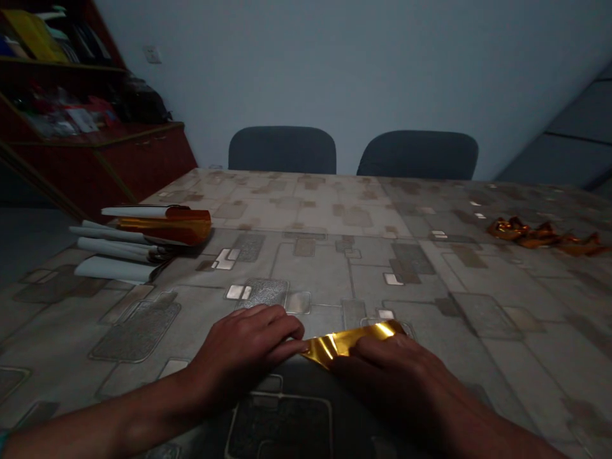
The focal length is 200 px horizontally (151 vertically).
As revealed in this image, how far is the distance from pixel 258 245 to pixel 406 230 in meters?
0.32

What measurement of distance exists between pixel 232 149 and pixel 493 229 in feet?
2.70

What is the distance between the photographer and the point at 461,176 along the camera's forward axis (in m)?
0.72

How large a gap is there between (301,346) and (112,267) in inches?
12.78

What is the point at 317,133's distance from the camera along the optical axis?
72.6 centimetres

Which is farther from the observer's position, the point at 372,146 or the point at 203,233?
the point at 372,146

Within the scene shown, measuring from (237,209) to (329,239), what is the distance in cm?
24.8

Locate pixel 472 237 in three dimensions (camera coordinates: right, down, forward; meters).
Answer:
(0.351, 0.021, 0.437)

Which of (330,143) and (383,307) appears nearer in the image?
(383,307)

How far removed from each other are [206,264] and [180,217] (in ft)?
0.42

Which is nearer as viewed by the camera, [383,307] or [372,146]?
[383,307]

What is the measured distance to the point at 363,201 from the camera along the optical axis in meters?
0.55

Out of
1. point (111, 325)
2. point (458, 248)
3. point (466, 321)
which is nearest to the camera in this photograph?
point (111, 325)

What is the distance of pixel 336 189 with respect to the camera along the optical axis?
60.5 centimetres

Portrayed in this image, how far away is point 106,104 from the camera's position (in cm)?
115.6

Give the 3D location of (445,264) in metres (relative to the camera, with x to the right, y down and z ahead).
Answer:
(0.244, 0.080, 0.362)

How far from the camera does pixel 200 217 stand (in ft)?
1.21

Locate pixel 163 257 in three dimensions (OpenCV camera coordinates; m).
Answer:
(-0.226, 0.059, 0.313)

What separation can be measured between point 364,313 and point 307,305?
0.08m

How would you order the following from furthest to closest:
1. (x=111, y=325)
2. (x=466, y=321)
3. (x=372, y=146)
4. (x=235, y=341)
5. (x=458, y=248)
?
(x=372, y=146) > (x=458, y=248) > (x=466, y=321) > (x=111, y=325) > (x=235, y=341)

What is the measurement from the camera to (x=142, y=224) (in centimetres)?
36.6

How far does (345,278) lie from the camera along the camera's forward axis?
322 millimetres

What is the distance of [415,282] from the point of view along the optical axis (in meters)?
0.33
